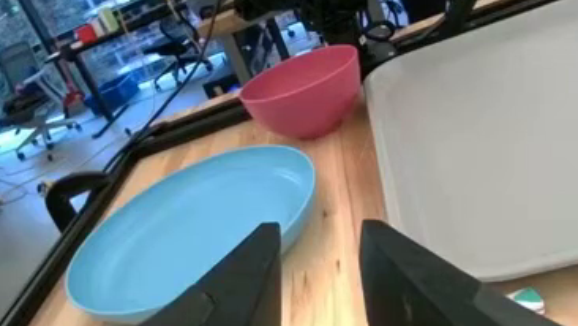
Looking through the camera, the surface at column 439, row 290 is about 74mm away.
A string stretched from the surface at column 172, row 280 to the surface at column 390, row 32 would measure 488mm.
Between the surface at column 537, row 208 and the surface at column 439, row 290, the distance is 316mm.
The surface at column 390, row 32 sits 747mm from the camera.
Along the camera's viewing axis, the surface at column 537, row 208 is 353mm out.
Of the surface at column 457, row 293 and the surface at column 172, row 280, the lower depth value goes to the surface at column 457, row 293.
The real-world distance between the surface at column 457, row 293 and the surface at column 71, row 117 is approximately 5328mm.
